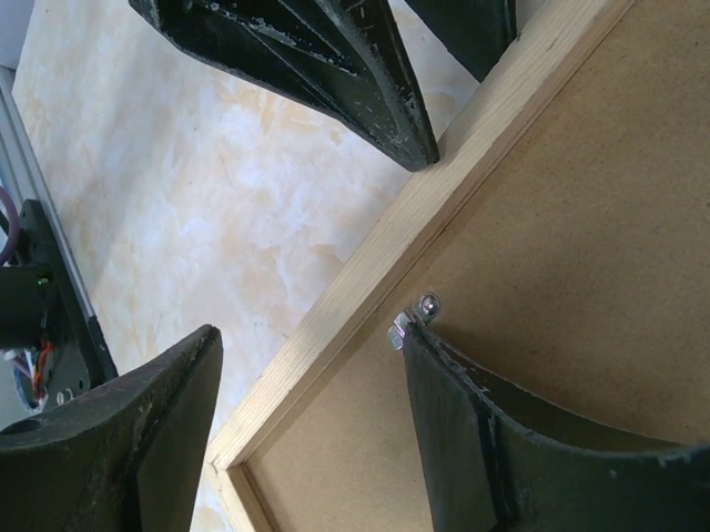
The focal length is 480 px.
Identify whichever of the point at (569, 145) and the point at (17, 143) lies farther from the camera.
the point at (17, 143)
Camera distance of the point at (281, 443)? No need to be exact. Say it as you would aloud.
nineteen centimetres
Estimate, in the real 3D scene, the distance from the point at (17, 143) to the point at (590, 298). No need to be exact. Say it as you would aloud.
fifty-two centimetres
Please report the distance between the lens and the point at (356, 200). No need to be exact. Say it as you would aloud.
eighteen centimetres
